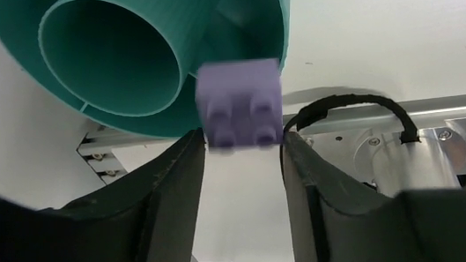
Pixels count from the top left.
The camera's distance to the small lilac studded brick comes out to 0.13m.
